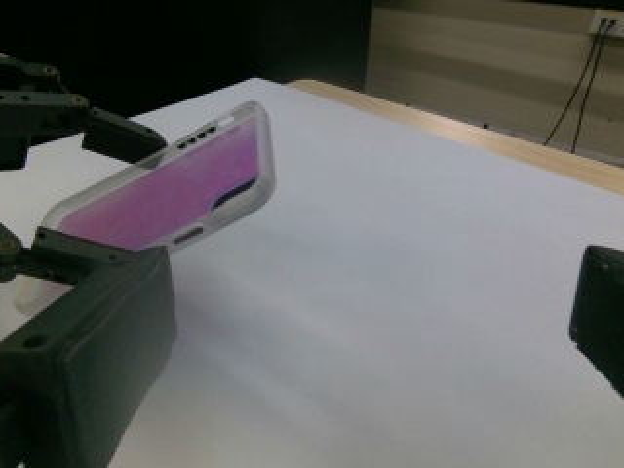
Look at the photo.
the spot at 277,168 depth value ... 0.404 m
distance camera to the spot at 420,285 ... 0.273 m
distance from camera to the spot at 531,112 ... 1.350 m
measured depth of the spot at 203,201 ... 0.197 m
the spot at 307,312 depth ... 0.259 m
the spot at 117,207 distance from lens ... 0.235 m
